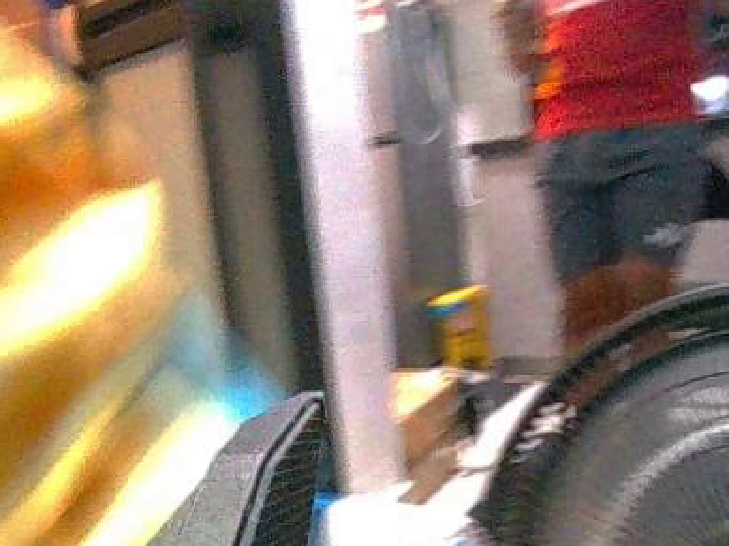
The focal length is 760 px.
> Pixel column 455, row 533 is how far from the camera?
15.2 in.
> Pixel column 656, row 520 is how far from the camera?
16.0 in.
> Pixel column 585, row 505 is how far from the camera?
17.1 in.
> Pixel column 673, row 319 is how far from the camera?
16.8 in.
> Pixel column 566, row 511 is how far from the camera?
17.3 in.
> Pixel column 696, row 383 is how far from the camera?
16.5 in.
